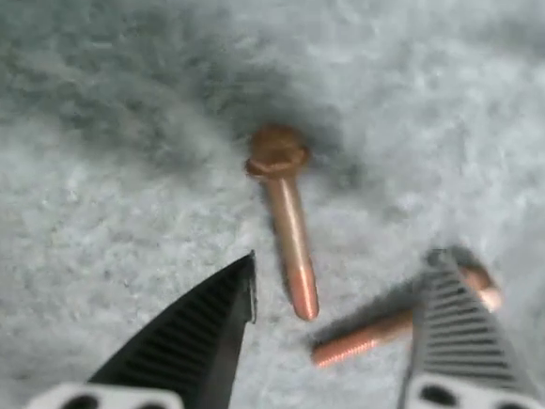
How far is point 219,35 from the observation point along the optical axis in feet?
0.387

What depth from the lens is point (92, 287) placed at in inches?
6.44

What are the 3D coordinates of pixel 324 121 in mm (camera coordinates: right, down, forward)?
(16, -25, 128)

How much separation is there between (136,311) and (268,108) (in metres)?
0.097

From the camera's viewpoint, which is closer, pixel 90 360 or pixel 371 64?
pixel 371 64

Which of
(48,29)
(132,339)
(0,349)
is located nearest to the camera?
(132,339)

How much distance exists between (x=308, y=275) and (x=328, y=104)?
0.204 ft

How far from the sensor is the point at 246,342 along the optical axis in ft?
0.569

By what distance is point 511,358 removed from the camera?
8.3 centimetres

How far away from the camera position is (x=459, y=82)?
0.121 m

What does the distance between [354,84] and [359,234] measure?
52mm

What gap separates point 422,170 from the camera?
5.28 inches

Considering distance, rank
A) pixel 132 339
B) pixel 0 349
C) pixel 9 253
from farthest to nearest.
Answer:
1. pixel 0 349
2. pixel 9 253
3. pixel 132 339

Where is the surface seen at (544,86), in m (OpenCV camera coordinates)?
(0.078, -0.034, 0.120)

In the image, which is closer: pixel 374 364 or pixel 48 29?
pixel 48 29

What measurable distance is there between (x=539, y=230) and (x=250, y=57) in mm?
111

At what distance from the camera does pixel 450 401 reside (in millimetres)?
74

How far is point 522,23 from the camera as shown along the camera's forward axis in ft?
0.370

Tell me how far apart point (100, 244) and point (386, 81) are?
11.2cm

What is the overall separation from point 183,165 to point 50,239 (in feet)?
0.193

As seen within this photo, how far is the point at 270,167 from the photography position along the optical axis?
0.417 feet

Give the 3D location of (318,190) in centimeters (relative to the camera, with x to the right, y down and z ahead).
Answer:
(1.5, -0.5, 13.9)

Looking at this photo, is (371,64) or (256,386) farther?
(256,386)
